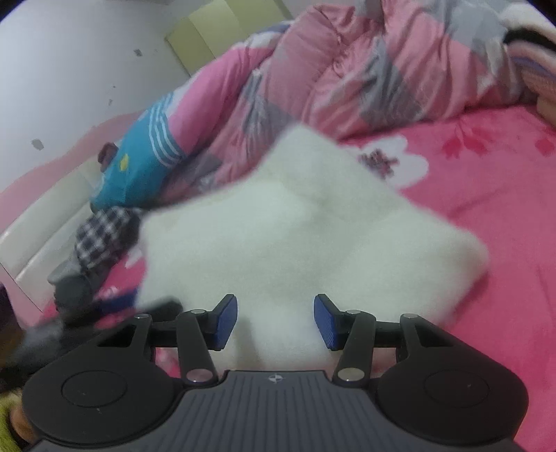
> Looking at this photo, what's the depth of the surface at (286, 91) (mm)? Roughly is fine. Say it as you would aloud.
five hundred seventy-one millimetres
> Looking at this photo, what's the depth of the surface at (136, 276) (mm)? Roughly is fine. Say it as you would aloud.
five hundred twenty-nine millimetres
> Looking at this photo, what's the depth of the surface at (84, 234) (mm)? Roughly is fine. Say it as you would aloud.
six hundred ninety-four millimetres
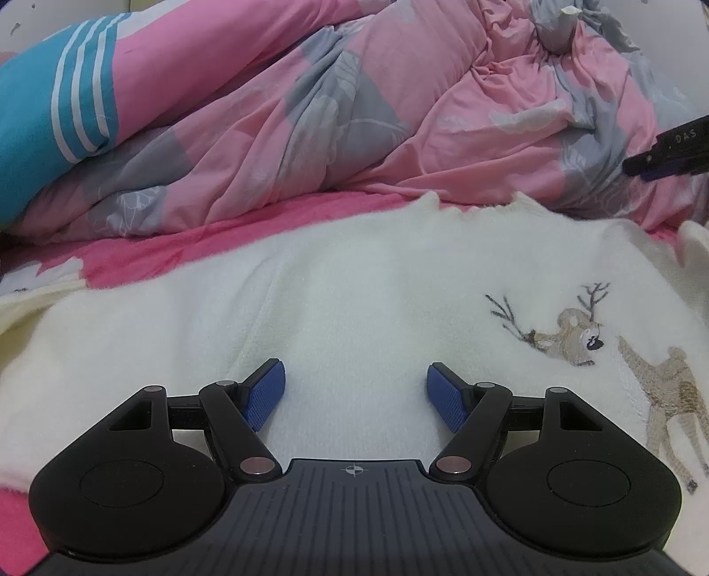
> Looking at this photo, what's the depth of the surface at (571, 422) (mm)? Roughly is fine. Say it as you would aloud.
seventy-five millimetres
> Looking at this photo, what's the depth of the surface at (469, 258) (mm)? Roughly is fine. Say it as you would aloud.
two hundred seventeen millimetres
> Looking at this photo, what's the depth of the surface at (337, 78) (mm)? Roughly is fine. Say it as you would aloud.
two hundred eighty-three millimetres
